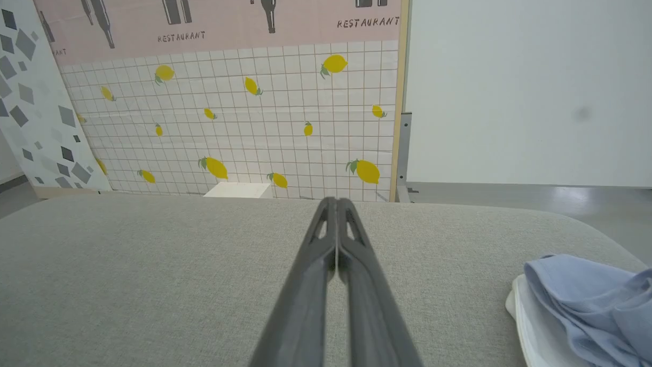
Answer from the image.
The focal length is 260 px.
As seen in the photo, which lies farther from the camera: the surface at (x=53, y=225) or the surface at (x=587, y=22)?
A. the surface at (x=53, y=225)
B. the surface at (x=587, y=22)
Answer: B.
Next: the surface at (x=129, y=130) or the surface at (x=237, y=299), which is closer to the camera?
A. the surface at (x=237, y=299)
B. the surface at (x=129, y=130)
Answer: A.
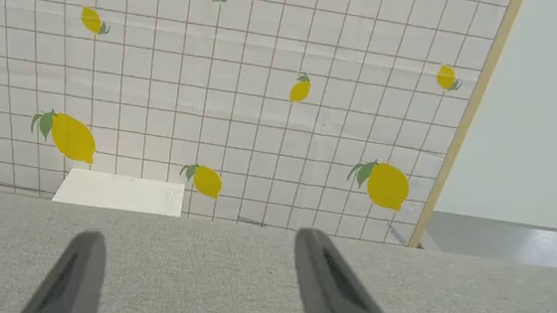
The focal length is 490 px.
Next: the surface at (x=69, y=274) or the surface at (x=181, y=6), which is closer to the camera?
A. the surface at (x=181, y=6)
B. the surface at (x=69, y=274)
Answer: B.
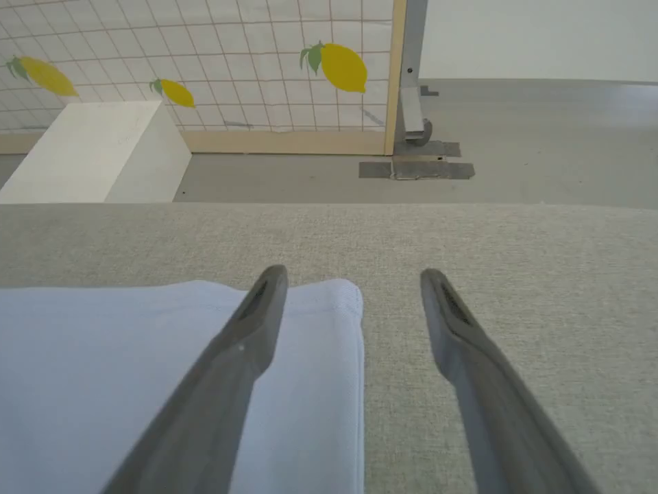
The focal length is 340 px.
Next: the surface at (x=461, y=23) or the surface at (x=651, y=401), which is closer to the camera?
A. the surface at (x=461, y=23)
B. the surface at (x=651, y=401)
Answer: B.
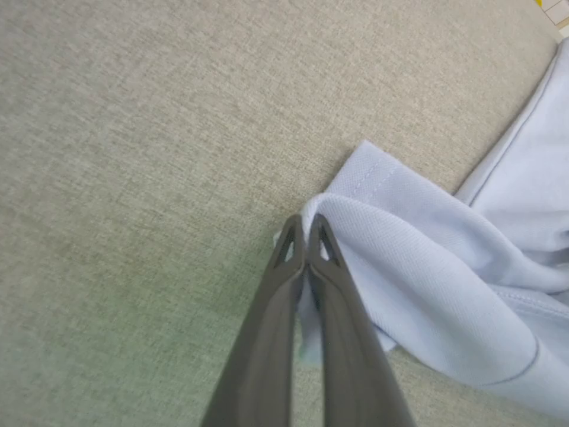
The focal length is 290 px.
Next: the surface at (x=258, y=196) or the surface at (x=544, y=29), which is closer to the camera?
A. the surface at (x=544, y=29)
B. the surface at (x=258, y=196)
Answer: B.
